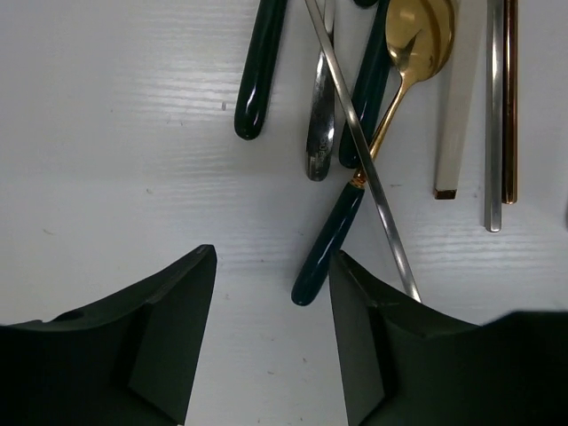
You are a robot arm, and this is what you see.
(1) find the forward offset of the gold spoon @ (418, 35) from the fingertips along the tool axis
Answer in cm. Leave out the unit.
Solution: 8.2
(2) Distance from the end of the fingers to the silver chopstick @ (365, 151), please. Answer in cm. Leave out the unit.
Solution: 7.2
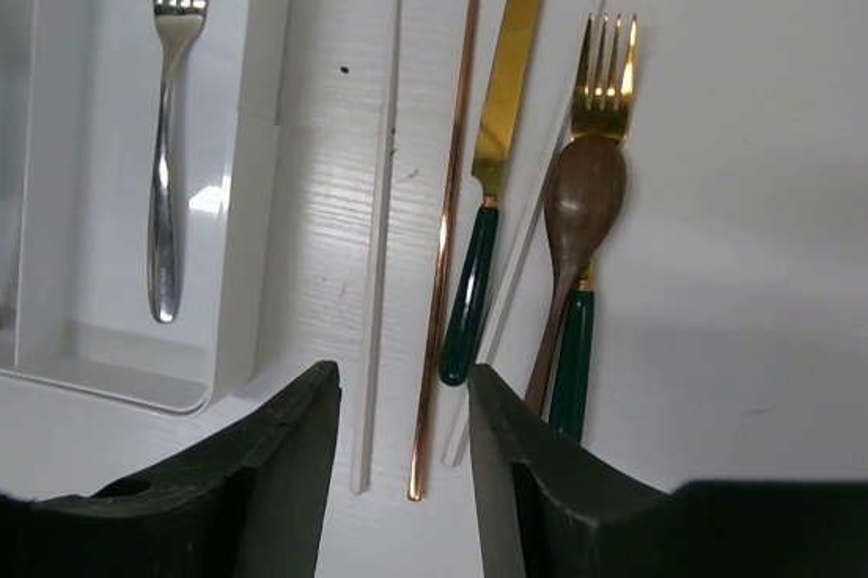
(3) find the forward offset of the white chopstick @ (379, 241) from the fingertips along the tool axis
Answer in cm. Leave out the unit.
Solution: 12.0
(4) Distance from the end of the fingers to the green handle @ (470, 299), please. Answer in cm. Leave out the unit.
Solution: 12.7
